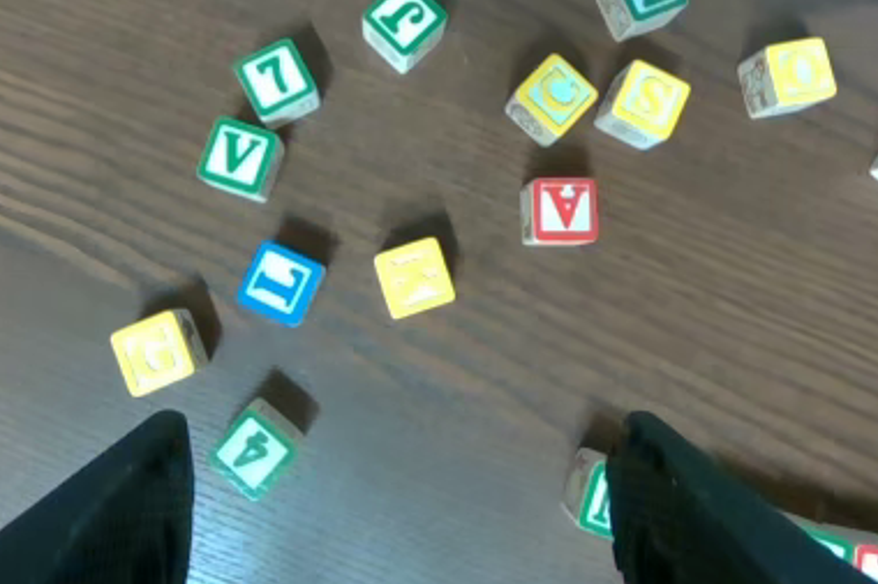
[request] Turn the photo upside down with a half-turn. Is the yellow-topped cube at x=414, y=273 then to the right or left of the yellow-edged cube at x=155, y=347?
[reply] left
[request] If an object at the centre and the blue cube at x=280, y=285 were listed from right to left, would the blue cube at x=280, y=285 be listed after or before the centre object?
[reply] after
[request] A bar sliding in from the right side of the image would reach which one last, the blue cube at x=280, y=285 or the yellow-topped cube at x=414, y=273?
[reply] the blue cube
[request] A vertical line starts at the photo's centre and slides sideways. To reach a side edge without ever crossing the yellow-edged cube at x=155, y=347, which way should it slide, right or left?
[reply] right
